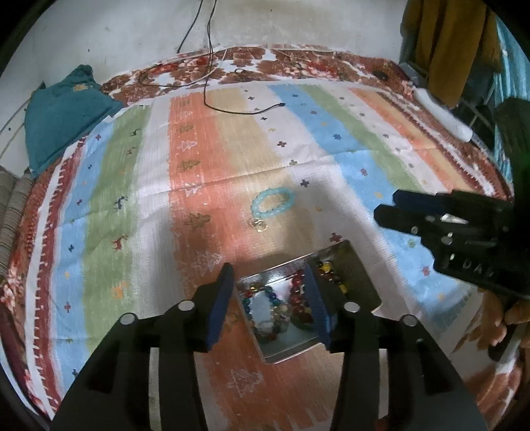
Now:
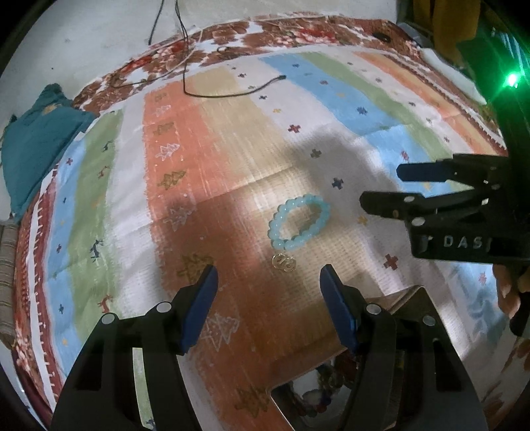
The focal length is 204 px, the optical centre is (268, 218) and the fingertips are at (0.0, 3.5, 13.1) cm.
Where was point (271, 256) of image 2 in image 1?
[250, 220]
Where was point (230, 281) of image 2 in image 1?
[219, 232]
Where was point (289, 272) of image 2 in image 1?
[261, 231]
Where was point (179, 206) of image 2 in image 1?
[192, 182]
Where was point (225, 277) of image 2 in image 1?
[216, 229]
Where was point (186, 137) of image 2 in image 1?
[202, 138]
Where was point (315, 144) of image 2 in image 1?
[294, 157]
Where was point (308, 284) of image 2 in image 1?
[273, 240]
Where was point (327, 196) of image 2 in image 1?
[295, 190]
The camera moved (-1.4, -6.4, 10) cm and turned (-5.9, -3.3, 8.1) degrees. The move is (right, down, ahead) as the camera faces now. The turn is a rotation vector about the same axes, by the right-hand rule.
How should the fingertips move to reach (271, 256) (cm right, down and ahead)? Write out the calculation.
Same point in image 1: (250, 220)
Lens distortion: small
With the camera's turn undone = (250, 220) rotated by (5.9, 3.3, -8.1) degrees = (261, 201)
Shift in y = 201 - 256 = -55 px
Pixels from centre = 201 - 218 = -17 px
Depth = (focal length * move down - pixels from centre * move ahead) / shift = (204 * (-6.4) - (-17) * 10) / (-55) = (-1305.6 - (-170)) / (-55) = -1135.6 / (-55) = 20.6 cm
Right of the camera = (x - centre x) * depth / focal length = (271 - 268) * 20.6 / 204 = 0.3 cm
Down from the camera = (y - centre y) * depth / focal length = (256 - 218) * 20.6 / 204 = 3.8 cm
Offset = (right, down, depth) - fingertips = (0.3, 3.8, 20.6) - (0.0, 3.5, 13.1) = (0.3, 0.3, 7.5) cm
Would the fingertips close on that exact spot? no
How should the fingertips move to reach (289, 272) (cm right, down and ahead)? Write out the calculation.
Same point in image 1: (261, 231)
Lens distortion: small
With the camera's turn undone = (261, 231) rotated by (5.9, 3.3, -8.1) degrees = (273, 210)
Shift in y = 210 - 272 = -62 px
Pixels from centre = 210 - 218 = -8 px
Depth = (focal length * move down - pixels from centre * move ahead) / shift = (204 * (-6.4) - (-8) * 10) / (-62) = (-1305.6 - (-80)) / (-62) = -1225.6 / (-62) = 19.8 cm
Right of the camera = (x - centre x) * depth / focal length = (289 - 268) * 19.8 / 204 = 2.0 cm
Down from the camera = (y - centre y) * depth / focal length = (272 - 218) * 19.8 / 204 = 5.2 cm
Offset = (right, down, depth) - fingertips = (2.0, 5.2, 19.8) - (0.0, 3.5, 13.1) = (2.0, 1.7, 6.7) cm
Would the fingertips close on that exact spot? no
